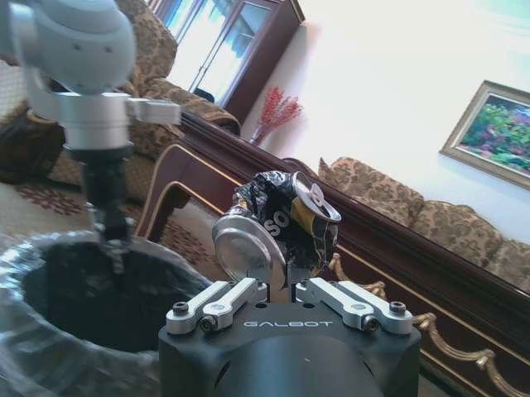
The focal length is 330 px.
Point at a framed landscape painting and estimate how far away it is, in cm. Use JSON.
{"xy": [489, 140], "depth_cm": 243.6}
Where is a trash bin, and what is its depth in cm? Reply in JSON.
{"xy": [79, 347], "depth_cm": 21.6}
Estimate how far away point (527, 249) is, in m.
2.013
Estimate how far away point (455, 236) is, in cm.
216.4
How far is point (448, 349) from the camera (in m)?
0.618
